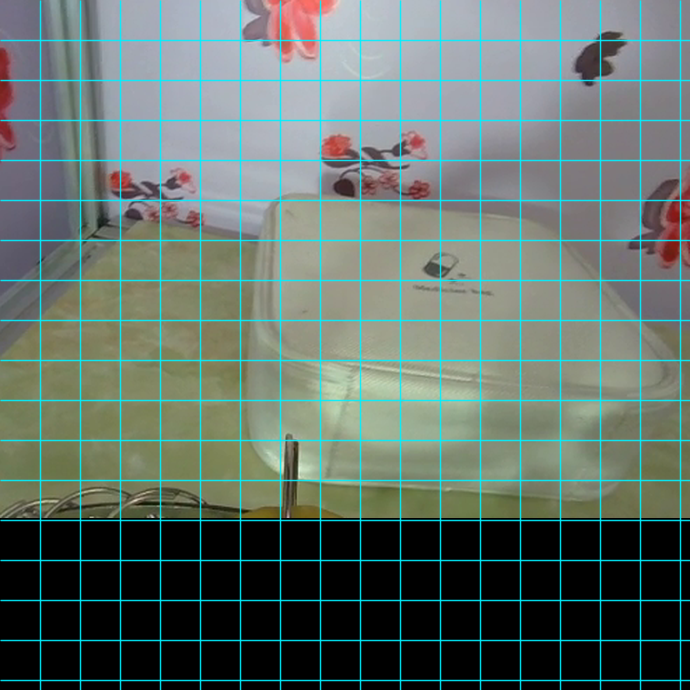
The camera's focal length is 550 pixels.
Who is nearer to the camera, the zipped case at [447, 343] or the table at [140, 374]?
the zipped case
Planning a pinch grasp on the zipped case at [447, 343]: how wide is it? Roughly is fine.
roughly 10 inches
